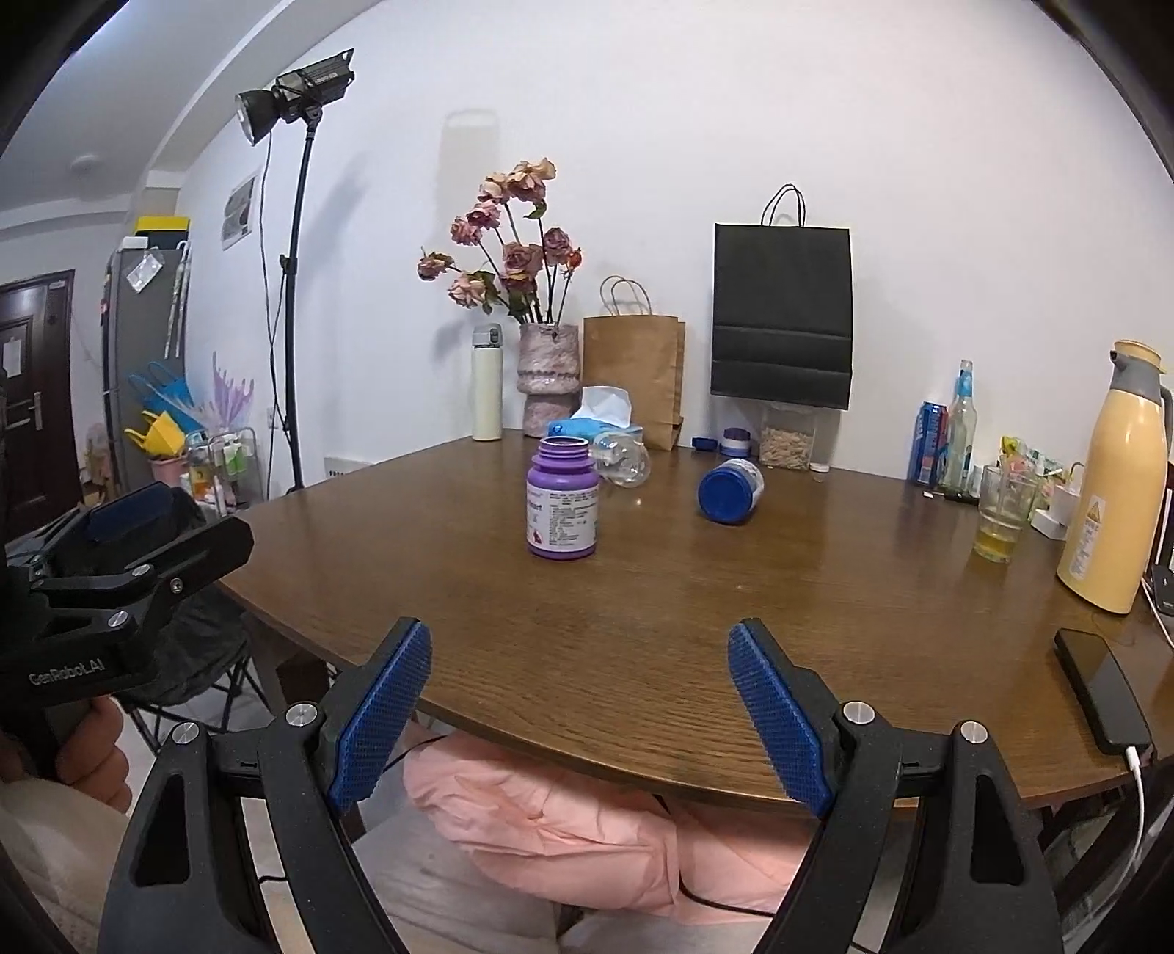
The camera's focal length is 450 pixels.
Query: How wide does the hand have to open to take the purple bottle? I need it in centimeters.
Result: 6
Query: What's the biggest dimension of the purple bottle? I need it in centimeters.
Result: 10
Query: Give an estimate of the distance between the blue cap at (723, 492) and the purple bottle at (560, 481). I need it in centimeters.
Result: 21
